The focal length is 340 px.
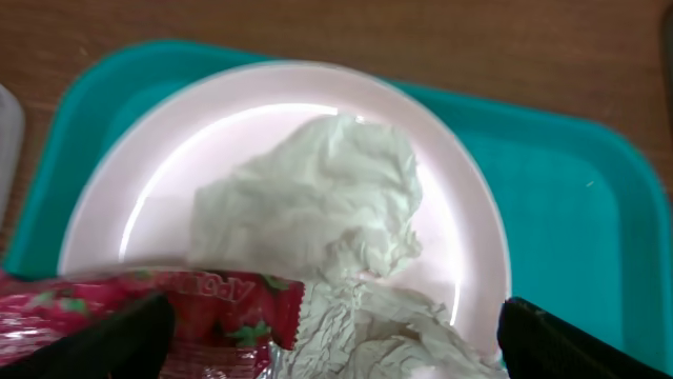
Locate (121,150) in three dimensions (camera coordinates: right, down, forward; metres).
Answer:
(-0.093, -0.017, 0.146)

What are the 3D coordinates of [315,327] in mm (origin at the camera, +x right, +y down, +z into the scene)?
(-10, 61, 153)

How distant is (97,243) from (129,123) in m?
0.061

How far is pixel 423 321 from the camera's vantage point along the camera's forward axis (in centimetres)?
14.9

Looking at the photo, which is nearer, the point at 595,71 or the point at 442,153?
the point at 442,153

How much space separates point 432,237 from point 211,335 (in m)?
0.107

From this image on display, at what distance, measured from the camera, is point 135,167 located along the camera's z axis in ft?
0.478

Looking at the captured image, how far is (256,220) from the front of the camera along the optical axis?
0.529 feet

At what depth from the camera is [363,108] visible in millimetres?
165

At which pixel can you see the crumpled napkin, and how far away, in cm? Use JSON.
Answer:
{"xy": [314, 200], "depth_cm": 16.7}

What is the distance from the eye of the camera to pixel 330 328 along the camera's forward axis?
15.2 centimetres

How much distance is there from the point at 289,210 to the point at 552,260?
140mm

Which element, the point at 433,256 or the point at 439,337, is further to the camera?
the point at 433,256

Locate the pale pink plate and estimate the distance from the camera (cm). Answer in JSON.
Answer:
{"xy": [210, 147], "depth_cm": 15.7}

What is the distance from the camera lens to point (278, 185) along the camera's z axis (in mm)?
165

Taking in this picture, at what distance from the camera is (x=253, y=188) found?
0.534 ft

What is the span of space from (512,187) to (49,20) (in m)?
0.262

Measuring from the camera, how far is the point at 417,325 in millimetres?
147

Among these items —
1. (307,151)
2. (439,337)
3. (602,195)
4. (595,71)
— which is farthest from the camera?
(595,71)
